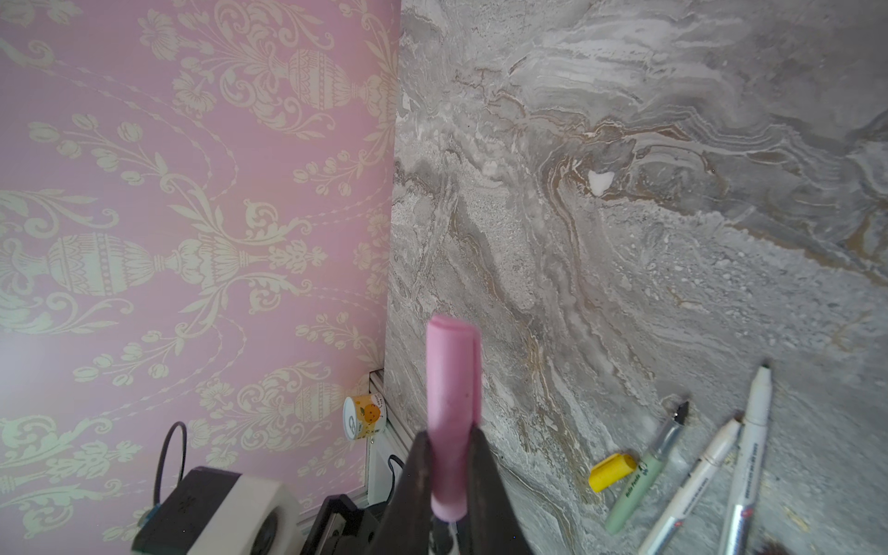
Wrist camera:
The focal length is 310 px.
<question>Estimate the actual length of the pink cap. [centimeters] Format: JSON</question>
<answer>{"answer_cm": 5.7}</answer>
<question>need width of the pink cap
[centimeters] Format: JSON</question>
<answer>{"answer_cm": 1.5}</answer>
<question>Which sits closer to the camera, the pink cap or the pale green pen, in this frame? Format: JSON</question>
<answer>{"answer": "pink cap"}</answer>
